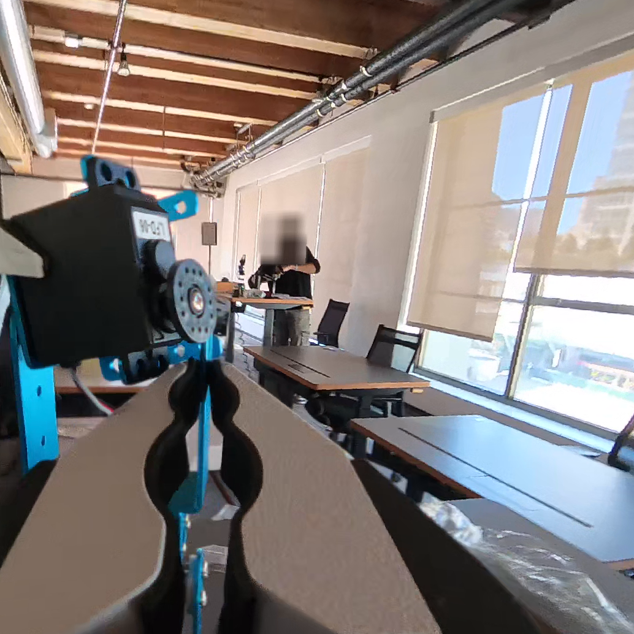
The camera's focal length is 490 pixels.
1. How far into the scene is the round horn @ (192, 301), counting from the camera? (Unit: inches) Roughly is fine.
Approximately 5in.
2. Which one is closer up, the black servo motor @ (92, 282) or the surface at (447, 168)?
The black servo motor @ (92, 282).
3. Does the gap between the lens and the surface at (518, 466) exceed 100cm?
Yes.
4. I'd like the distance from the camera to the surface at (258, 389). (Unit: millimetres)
Approximately 115mm.
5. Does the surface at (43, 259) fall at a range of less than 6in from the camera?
Yes.
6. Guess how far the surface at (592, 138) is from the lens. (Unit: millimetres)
Approximately 4189mm.
